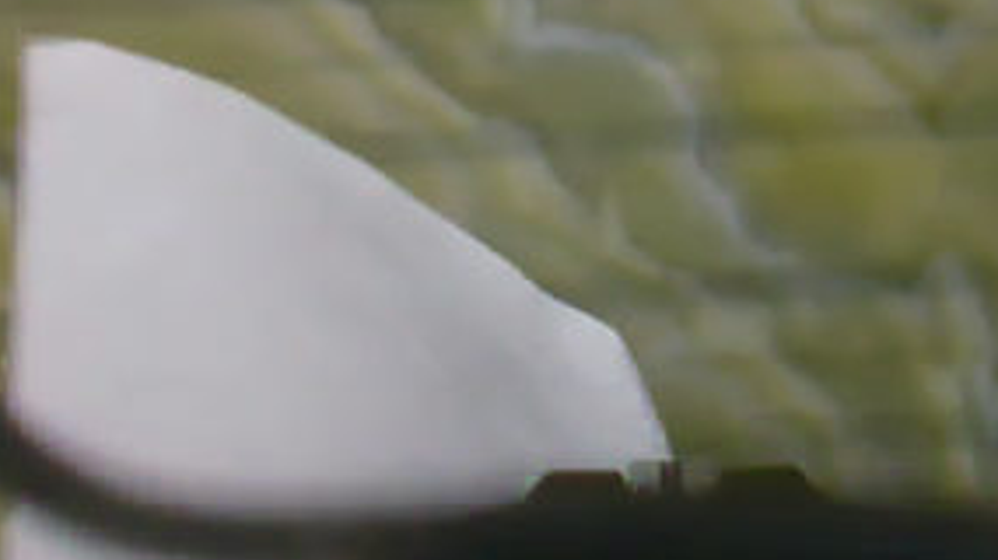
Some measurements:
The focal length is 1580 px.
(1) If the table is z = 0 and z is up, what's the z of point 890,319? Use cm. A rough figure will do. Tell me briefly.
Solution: It's 0 cm up.
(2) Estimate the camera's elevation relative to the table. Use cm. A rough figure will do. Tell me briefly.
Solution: It's 35 cm up.
